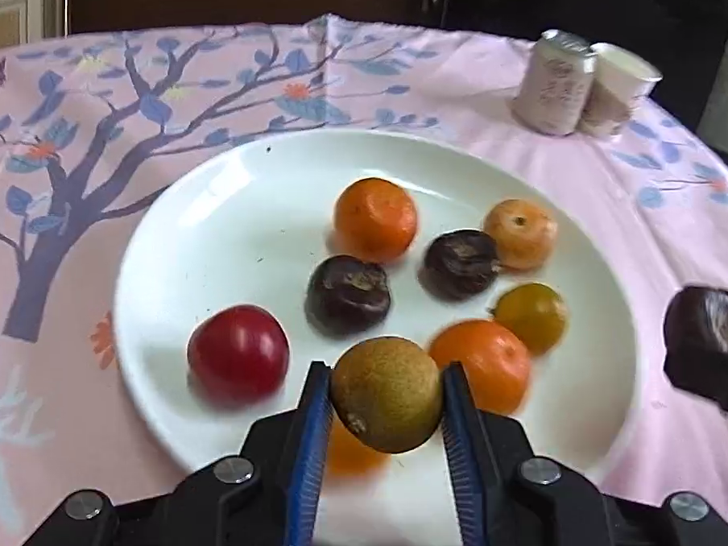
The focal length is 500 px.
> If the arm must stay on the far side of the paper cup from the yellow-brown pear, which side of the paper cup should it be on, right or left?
Right.
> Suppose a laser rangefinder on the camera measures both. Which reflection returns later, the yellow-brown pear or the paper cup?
The paper cup.
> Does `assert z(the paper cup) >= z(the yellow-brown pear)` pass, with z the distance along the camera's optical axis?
Yes.
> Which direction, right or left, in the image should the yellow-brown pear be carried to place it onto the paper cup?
Right.
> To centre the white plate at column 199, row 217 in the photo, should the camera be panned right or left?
Left.
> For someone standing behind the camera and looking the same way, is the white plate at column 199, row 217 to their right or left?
Left.
